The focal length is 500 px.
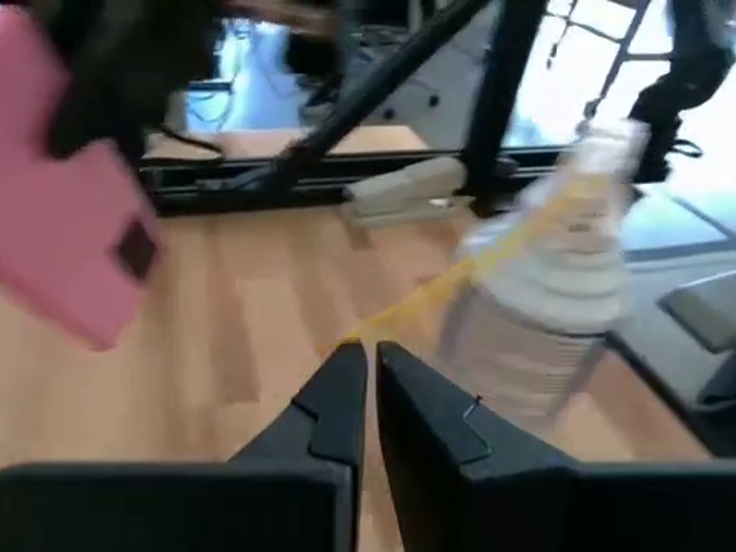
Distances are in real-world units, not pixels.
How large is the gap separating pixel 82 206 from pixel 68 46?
60mm

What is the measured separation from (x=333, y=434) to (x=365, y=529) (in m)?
0.232

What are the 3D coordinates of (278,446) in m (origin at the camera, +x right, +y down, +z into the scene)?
(-0.011, 0.021, 0.061)

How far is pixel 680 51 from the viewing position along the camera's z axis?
1.801 ft

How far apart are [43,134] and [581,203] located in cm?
18.6

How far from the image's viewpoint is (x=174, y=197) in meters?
0.457

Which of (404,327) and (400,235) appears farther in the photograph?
(400,235)

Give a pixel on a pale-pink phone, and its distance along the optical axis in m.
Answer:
(19,170), 0.158 m

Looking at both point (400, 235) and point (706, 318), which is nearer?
point (400, 235)

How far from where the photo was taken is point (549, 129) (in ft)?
9.359

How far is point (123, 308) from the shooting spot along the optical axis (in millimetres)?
233

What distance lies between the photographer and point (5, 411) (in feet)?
0.933

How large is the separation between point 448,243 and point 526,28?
0.654ft

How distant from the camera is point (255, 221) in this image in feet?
1.548

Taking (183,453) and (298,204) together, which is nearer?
(183,453)

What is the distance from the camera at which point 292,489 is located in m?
0.034

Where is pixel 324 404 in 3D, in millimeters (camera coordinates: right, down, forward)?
(-7, 19, 73)

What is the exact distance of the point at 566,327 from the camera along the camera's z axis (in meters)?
0.189
